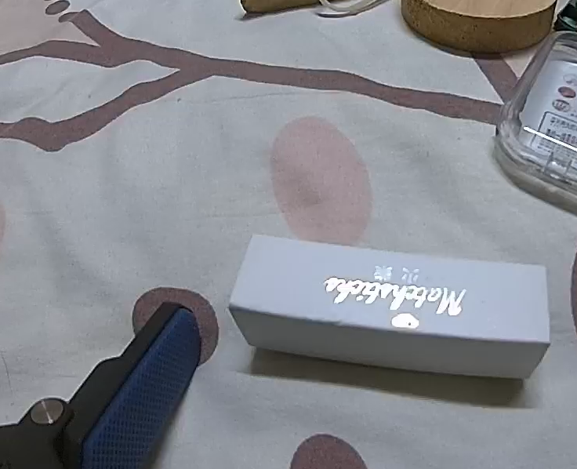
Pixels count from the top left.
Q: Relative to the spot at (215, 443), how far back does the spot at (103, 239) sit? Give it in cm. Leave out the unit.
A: 3.6
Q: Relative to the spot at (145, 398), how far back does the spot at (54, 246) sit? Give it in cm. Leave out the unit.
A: 4.4
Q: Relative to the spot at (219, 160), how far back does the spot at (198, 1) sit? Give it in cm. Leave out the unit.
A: 6.1
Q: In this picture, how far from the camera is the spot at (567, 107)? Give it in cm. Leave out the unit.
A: 12.8
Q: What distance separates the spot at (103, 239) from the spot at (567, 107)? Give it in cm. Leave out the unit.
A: 14.7
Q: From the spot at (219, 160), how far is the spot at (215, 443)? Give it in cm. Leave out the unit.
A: 8.2
